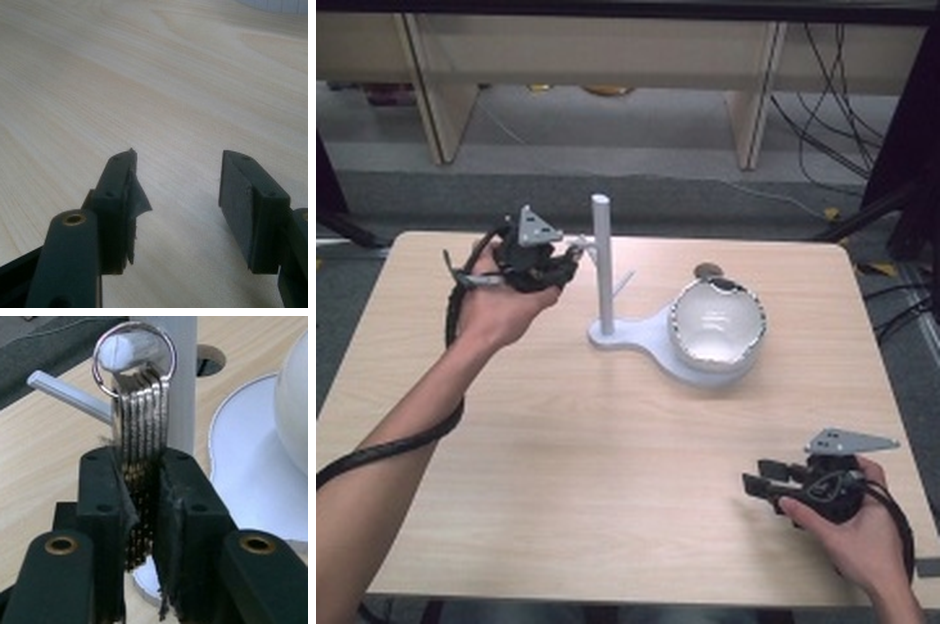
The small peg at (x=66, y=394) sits 162 millimetres from the camera.
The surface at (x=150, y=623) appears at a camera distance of 263 millimetres.
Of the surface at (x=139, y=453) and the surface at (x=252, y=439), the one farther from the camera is the surface at (x=252, y=439).
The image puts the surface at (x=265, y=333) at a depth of 413 millimetres.
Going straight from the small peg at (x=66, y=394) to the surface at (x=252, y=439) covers 199 millimetres.
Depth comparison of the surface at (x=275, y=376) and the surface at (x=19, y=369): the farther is the surface at (x=19, y=369).
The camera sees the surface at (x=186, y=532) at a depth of 80 millimetres.
